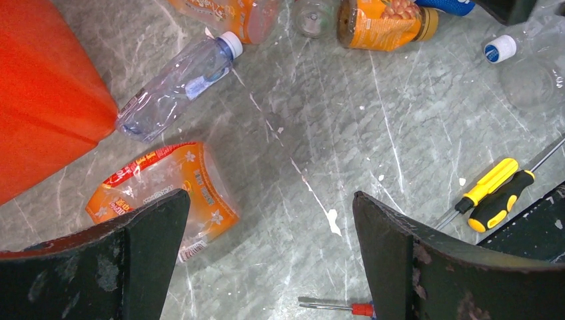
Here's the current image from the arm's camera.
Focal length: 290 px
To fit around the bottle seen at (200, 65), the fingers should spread 5.2 centimeters.
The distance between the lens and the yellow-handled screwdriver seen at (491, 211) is 33.5 centimeters.
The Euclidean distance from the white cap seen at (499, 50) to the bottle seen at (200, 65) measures 38.0 centimeters.
